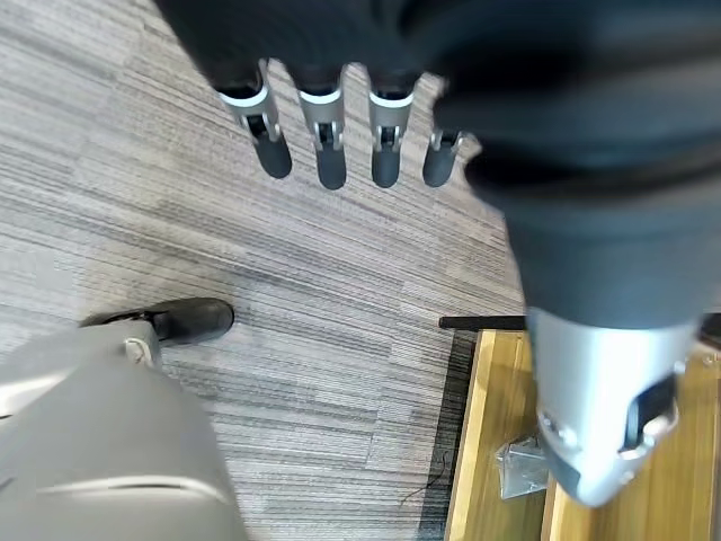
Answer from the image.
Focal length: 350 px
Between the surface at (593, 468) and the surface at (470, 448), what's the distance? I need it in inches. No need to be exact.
23in
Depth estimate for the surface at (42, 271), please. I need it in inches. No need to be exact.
19in
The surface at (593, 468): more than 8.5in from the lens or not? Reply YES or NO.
NO
